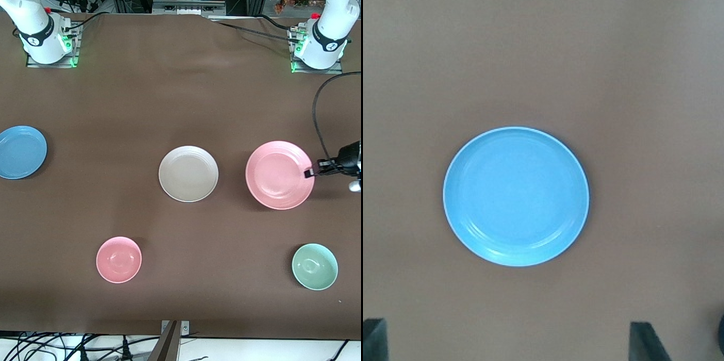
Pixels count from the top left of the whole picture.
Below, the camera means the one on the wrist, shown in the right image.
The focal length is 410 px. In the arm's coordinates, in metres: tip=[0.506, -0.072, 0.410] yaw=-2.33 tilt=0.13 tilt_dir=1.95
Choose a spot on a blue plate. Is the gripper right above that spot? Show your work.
Blue plate: at (516, 195)
Where the gripper would land: (544, 155)
Gap right in the image ~ -0.039 m
Gap up in the image ~ -0.056 m
Image right, in the arm's axes = (cos(yaw), sin(yaw)) = (cos(-2.33), sin(-2.33)) = (-0.688, -0.725)
Image up, in the arm's axes = (-sin(yaw), cos(yaw)) = (0.725, -0.688)
Move = gap right * image right + gap up * image up = -0.039 * (-0.688, -0.725) + (-0.056) * (0.725, -0.688) = (-0.014, 0.067) m
New position = tip + move = (0.506, -0.072) + (-0.014, 0.067) = (0.492, -0.005) m
Distance to move = sqrt((-0.014)**2 + 0.067**2) = 0.068 m
Lined up (within 0.02 m)? 0.068 >= 0.02, so no
